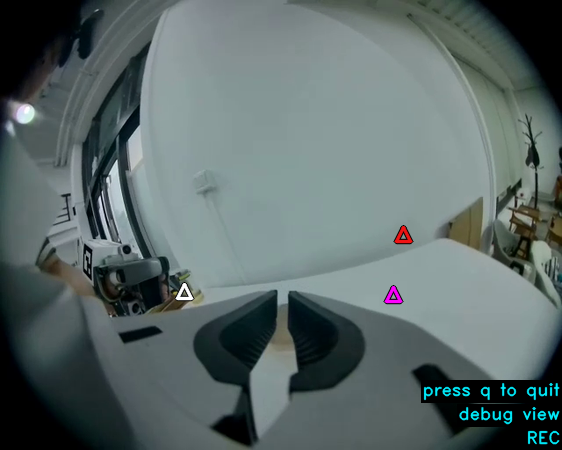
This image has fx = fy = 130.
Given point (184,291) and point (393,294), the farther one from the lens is point (184,291).
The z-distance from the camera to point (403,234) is 47.5 cm.
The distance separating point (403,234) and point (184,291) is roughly 105.0 cm.
